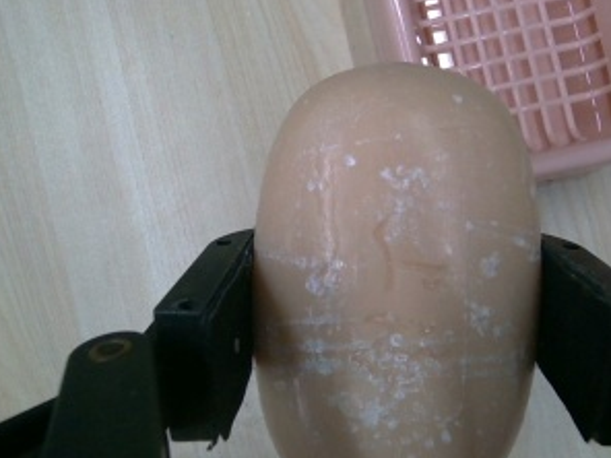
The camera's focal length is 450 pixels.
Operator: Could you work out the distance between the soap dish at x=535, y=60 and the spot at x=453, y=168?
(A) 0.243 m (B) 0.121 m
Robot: B
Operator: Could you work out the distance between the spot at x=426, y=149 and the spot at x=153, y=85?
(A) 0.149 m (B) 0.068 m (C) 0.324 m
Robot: A
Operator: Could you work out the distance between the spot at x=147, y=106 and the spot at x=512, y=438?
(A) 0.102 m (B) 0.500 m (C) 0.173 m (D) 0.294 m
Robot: C
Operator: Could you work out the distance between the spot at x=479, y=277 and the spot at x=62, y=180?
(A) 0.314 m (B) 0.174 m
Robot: B
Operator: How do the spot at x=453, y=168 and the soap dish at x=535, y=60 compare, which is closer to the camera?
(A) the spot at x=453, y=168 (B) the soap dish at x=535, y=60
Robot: A
